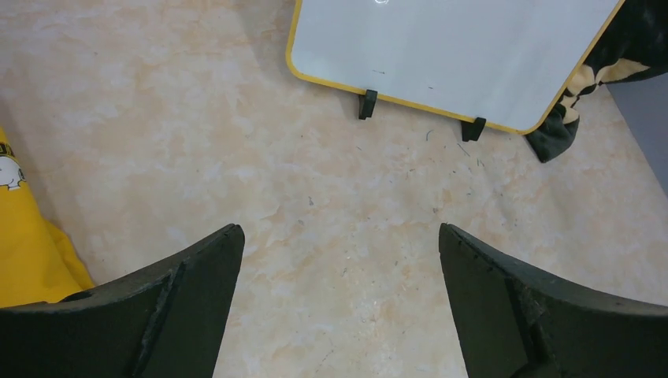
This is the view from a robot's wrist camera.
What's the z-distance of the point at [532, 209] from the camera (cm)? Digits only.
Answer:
46.4
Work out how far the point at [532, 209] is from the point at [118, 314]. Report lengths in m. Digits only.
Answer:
0.503
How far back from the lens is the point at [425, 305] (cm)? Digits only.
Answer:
37.3
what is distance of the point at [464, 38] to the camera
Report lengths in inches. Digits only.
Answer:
14.9
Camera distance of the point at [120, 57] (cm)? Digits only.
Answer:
35.2
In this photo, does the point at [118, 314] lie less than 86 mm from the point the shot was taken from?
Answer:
yep
